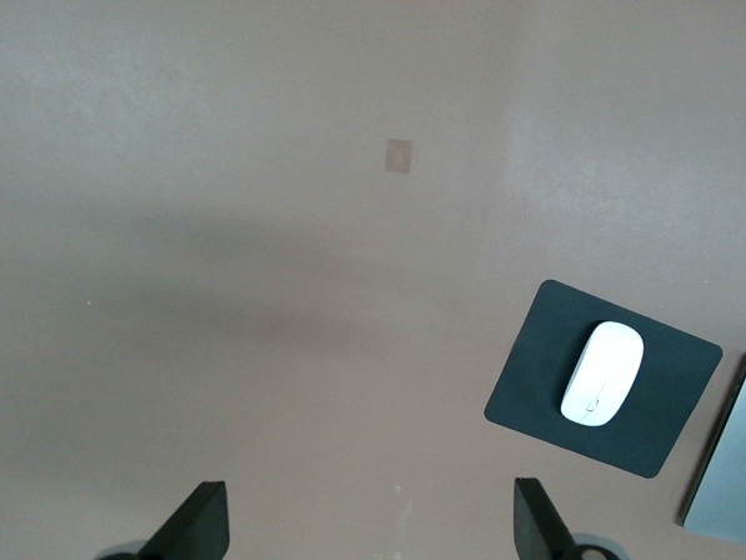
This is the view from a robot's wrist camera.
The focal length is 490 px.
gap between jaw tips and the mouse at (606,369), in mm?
~375 mm

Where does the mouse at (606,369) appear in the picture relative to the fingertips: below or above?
above

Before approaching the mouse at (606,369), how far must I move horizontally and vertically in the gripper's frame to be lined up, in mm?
209 mm right, 28 mm down

